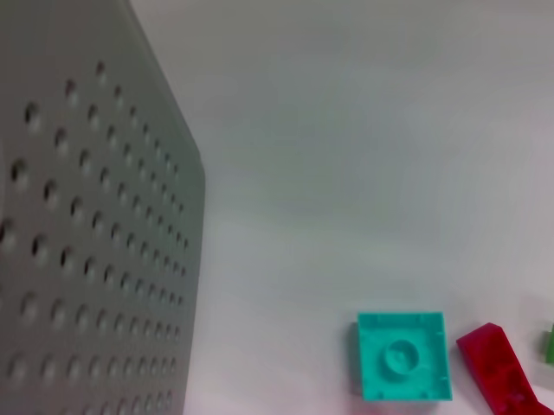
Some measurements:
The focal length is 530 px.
estimated 3D distance, the teal block seen at x=404, y=356 to the bin wall seen at x=87, y=217 (m) = 0.135
the teal block seen at x=404, y=356/the bin wall seen at x=87, y=217 closer to camera = bin wall
distance camera to the point at x=20, y=260 (m) = 0.087
proximity winner the point at x=47, y=238 vs the point at x=136, y=279 = point at x=47, y=238
the point at x=293, y=153 z distance from camera (m) = 0.229
